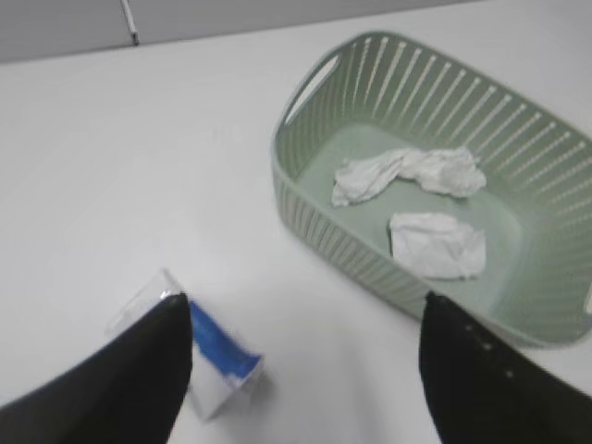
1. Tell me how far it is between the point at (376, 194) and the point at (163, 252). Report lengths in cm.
17.1 centimetres
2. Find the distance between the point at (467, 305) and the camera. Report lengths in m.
0.239 metres
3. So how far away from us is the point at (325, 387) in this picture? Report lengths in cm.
30.2 centimetres
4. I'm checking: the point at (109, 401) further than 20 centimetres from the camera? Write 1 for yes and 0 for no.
0
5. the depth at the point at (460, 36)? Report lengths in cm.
45.4 centimetres
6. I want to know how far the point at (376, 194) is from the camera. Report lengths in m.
0.367 metres
